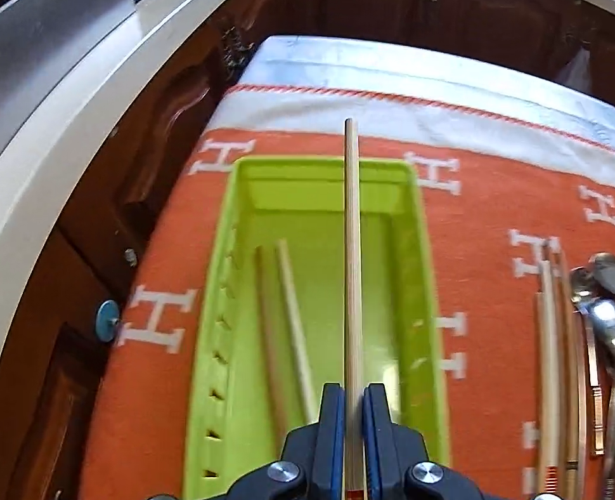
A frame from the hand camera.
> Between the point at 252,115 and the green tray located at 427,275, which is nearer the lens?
green tray located at 427,275
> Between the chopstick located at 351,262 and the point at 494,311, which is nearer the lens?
chopstick located at 351,262
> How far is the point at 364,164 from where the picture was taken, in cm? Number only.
25.0
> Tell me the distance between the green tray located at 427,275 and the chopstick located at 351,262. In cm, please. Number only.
7.5
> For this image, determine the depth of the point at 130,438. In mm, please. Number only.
193
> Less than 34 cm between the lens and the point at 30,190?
Yes
